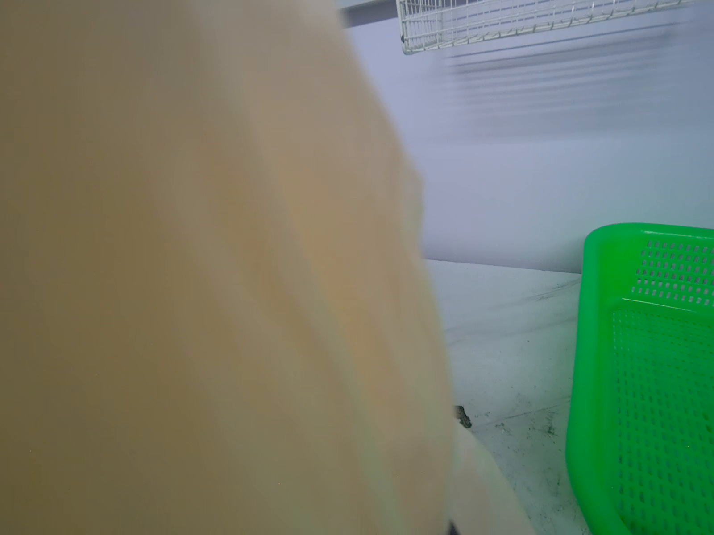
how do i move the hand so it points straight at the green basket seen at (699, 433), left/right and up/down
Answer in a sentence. Aligning the claw with the green basket in the tool frame takes 27.6 cm to the right and 16.5 cm down.
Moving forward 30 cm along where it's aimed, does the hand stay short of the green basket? no
